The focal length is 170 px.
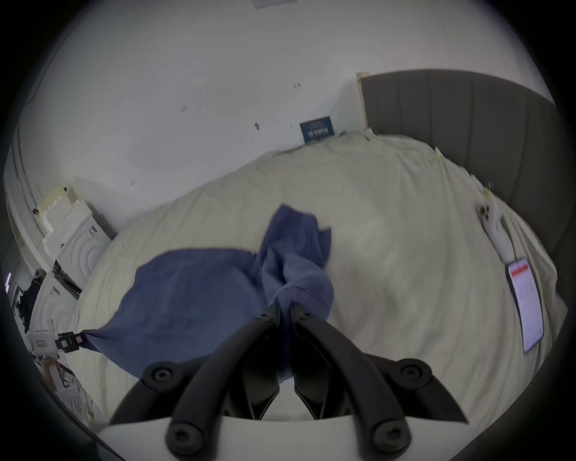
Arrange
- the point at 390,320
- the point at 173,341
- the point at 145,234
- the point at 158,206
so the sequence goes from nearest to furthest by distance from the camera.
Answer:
the point at 390,320, the point at 173,341, the point at 145,234, the point at 158,206

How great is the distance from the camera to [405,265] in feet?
0.691

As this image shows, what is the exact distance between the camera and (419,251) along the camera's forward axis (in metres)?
0.213

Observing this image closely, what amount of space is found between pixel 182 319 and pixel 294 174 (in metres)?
0.493

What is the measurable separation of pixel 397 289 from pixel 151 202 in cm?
140.7

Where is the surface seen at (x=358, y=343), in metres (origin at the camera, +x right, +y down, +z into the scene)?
(0.085, 0.136, 0.167)

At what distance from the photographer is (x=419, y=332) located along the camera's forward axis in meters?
0.143

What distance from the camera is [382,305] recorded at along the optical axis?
18.8cm

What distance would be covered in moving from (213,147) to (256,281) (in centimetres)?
87.1

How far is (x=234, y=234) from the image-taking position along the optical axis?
0.392 m

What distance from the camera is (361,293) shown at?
212 millimetres

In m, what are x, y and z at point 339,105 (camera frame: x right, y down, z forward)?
(0.280, -0.691, 0.749)

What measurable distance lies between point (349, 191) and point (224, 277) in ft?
1.043

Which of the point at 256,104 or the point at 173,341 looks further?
the point at 256,104

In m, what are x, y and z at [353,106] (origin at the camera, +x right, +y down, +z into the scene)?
(0.368, -0.703, 0.751)

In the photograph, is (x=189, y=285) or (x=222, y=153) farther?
(x=222, y=153)

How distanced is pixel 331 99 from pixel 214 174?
2.609 ft

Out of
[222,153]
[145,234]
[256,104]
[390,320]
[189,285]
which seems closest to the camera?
[390,320]

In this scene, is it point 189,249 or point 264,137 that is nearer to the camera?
point 189,249

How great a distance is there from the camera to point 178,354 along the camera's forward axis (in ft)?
0.630

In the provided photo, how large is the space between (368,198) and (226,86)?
34.69 inches

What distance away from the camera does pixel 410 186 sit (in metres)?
0.309

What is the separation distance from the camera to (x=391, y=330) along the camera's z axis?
6.36 inches
